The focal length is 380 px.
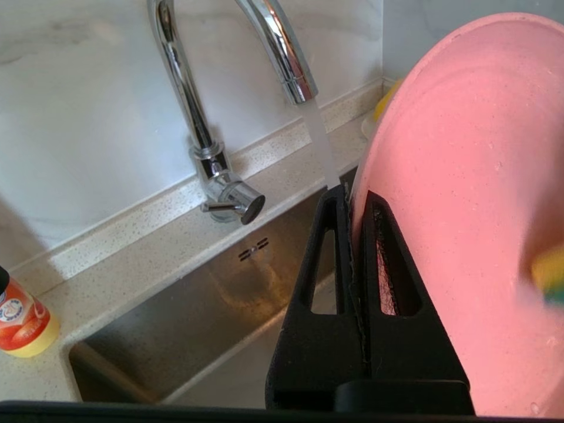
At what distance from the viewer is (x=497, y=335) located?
0.179 meters

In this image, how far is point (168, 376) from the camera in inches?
21.99

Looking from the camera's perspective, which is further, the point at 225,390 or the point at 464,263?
the point at 225,390

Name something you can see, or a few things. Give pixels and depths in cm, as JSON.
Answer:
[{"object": "chrome tap", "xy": [281, 53], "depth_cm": 27.8}, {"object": "plate", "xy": [510, 206], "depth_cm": 18.4}]

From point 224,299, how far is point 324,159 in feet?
0.831

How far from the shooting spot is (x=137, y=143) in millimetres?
479

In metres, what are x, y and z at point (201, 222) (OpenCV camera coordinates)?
(-0.111, 0.016, 0.544)

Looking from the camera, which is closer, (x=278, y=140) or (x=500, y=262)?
(x=500, y=262)

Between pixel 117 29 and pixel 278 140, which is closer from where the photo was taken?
pixel 117 29

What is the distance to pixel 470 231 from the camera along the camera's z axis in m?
0.174

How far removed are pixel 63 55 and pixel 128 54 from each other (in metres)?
0.061

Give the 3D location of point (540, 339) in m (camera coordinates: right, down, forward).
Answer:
(0.136, 0.068, 0.189)

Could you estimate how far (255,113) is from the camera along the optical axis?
1.792 feet

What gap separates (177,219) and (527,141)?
0.461 meters

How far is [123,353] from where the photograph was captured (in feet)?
1.616

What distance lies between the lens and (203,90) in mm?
488

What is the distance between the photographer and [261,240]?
547 millimetres

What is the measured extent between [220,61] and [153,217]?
0.226 meters
